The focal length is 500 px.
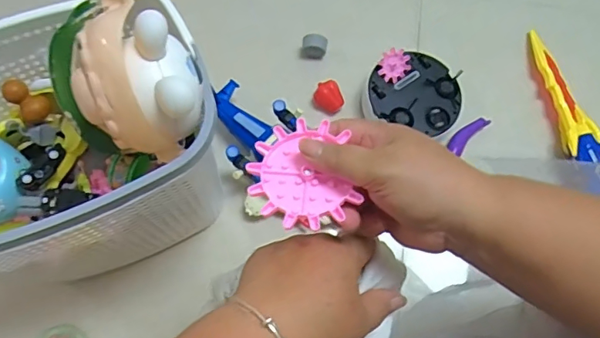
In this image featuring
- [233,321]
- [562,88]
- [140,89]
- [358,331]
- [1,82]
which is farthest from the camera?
[562,88]

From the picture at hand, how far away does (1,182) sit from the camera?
1.883 ft

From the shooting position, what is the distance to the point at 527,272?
0.28 meters

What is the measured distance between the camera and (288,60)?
2.988 ft

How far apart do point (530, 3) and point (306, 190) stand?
1177mm

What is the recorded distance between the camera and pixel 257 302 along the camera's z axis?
290mm

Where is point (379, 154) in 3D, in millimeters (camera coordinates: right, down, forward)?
(47, -8, 293)

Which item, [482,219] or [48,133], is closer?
[482,219]

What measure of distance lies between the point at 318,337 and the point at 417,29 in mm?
755

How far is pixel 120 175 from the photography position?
0.55 m

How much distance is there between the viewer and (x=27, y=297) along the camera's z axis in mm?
743

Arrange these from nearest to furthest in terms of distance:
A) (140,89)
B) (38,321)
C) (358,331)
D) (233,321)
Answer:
1. (233,321)
2. (358,331)
3. (140,89)
4. (38,321)

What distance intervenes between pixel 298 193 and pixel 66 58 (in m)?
0.31

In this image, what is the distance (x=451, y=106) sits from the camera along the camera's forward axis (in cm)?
81.2

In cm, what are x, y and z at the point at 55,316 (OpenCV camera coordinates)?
(-36.4, 21.9, 73.9)

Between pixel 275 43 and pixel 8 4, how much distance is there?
21.72 inches

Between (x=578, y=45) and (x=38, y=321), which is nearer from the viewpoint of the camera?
(x=38, y=321)

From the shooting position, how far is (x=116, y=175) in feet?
1.81

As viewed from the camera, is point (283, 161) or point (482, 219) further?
point (283, 161)

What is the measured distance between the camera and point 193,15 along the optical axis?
958 millimetres

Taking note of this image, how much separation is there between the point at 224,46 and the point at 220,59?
3.1cm

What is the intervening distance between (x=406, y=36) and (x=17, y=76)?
63.3 cm

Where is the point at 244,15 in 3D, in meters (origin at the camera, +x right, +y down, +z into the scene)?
(-0.108, -0.298, 0.959)
